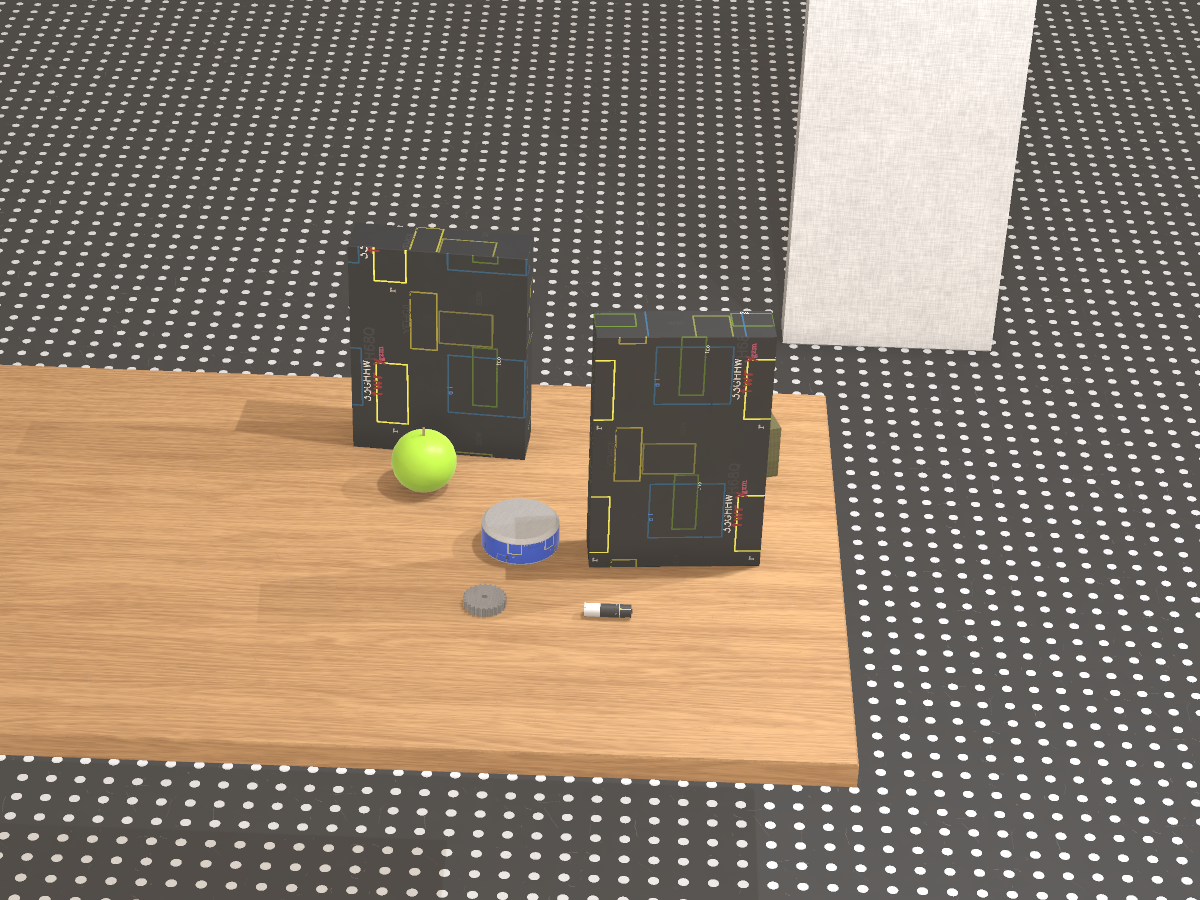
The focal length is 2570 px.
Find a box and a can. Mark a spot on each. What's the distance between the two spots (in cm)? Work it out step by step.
Box: pixel (679, 437), depth ≈ 268.8 cm
Can: pixel (520, 531), depth ≈ 276.7 cm
Difference in the image plane ≈ 19.7 cm
Depth difference = 276.7 - 268.8 = 7.9 cm
Distance = √(difference in the image plane² + depth difference²) = √(19.7² + 7.9²) = 21.2 cm
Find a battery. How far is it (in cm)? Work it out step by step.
Pixel: (608, 610)
Edge pixels: (584, 609), (632, 611)
Size in pixels = √((632 - 584)² + (611 - 609)²) = 48 px
Actual size ≈ 5.0 cm
Distance from the camera = focal length · actual size / size in pixels = 2570 · 5.0 / 48 = 267.7 cm
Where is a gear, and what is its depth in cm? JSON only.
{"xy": [484, 600], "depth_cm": 270.3}
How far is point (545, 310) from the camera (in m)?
4.686
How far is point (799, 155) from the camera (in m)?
4.399
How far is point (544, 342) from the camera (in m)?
4.592
